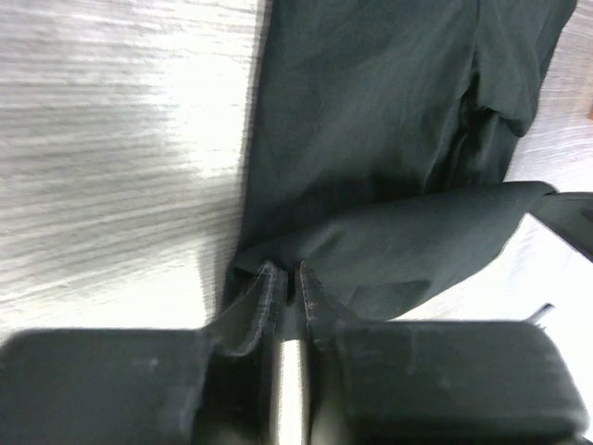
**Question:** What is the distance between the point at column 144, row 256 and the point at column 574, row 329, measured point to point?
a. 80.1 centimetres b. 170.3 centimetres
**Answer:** a

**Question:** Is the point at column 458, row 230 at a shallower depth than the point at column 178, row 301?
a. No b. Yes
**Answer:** a

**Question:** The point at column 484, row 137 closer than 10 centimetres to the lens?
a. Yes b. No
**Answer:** b

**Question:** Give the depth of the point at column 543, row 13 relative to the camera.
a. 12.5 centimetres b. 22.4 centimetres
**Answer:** b

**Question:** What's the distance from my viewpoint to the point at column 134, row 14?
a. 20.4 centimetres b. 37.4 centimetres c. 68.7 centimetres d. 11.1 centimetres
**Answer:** d

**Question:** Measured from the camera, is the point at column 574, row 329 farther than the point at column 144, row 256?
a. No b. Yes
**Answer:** b

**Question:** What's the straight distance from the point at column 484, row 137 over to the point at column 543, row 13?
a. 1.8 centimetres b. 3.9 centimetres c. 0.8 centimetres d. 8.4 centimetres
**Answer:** d

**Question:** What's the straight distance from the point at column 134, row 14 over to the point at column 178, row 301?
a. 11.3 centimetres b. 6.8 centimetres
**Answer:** a

